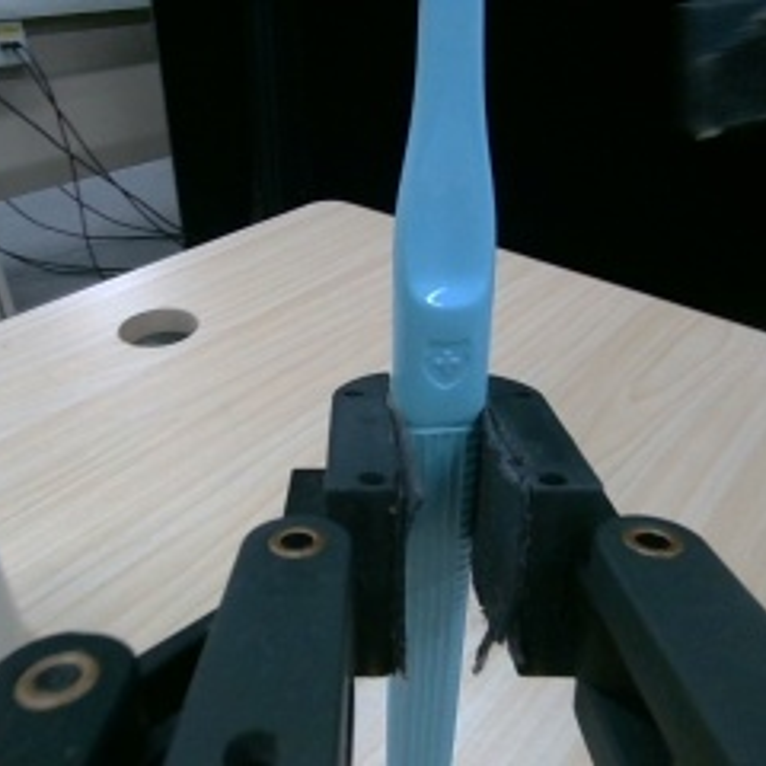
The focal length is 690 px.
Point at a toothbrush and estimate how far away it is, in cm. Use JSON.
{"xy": [445, 202], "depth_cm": 7.7}
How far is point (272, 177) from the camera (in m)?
1.344
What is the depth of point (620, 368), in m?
0.402
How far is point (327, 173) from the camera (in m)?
1.321
